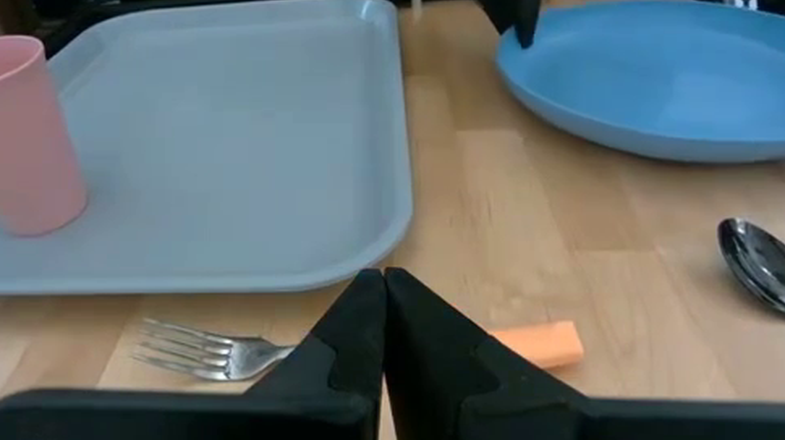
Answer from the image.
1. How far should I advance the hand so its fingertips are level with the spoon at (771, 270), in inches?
4.8
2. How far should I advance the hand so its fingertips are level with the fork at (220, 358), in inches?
4.4
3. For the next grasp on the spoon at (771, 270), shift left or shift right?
right
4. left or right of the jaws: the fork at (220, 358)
left
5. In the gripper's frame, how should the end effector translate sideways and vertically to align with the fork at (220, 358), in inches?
left by 2.5 and down by 3.9
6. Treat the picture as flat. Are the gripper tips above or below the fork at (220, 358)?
above
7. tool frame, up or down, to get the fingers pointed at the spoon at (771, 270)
down
